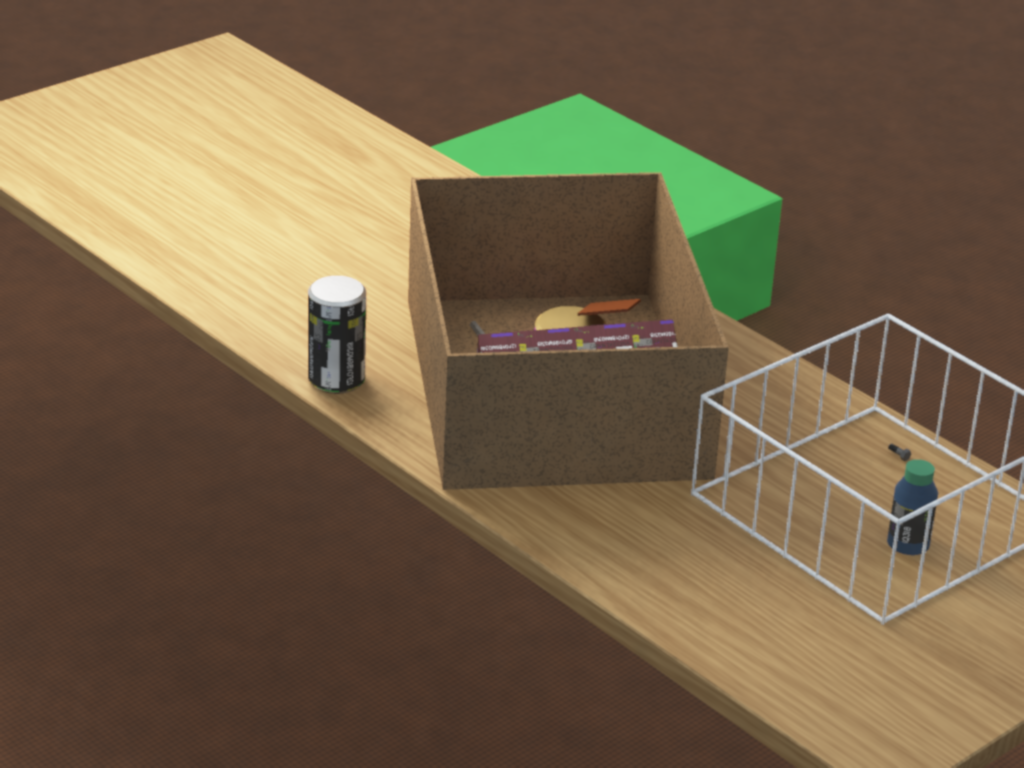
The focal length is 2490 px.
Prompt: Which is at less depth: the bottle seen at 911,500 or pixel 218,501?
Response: bottle seen at 911,500

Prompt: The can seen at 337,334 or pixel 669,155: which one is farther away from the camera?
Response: pixel 669,155

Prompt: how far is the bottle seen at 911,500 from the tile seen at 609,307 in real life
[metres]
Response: 0.49

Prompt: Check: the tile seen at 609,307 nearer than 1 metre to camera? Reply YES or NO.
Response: NO

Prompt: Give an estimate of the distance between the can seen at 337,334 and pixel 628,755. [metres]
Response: 1.03

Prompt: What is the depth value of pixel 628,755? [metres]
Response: 3.56

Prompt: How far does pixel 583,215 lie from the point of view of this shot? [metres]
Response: 2.98

